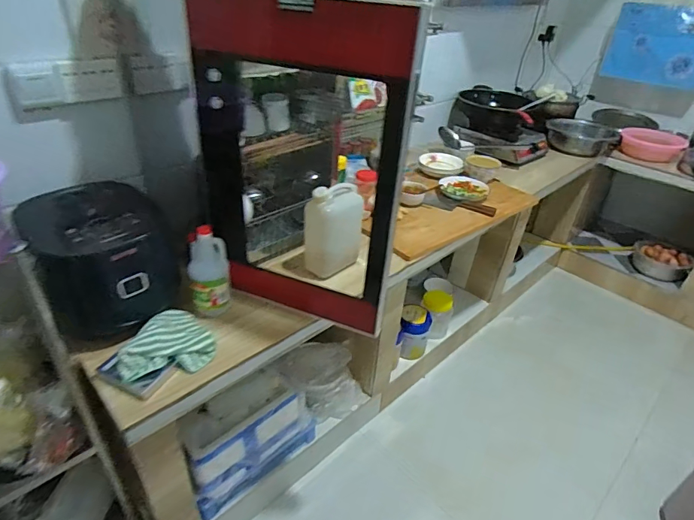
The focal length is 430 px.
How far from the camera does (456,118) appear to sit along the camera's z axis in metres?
1.997

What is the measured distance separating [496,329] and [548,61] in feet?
4.586

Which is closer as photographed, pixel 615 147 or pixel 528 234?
pixel 615 147

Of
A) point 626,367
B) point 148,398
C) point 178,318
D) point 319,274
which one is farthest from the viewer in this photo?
point 626,367

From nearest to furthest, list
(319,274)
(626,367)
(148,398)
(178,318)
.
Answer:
1. (148,398)
2. (178,318)
3. (319,274)
4. (626,367)

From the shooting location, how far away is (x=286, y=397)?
115.4cm

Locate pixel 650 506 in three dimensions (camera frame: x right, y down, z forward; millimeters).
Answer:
(936, 764, 1357)

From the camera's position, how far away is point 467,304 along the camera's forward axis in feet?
6.182

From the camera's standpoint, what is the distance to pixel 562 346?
80.65 inches

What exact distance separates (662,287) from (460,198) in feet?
4.340

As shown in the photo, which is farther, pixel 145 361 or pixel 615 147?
pixel 615 147

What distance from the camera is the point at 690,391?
1831 mm

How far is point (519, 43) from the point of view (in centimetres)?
213.9

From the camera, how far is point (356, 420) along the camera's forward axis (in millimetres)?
1427

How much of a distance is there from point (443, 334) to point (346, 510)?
0.707 m

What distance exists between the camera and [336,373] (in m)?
1.395

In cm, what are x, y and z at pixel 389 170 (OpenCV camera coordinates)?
(7.2, -15.0, 72.4)

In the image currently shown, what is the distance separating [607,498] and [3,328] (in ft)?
5.703

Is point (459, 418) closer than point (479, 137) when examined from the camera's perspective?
Yes

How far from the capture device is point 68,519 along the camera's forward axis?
1057mm

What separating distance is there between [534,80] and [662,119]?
2.119ft

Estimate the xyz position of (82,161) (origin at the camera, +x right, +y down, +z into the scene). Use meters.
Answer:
(-0.648, -0.242, 1.041)

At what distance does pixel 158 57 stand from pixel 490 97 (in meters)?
1.397
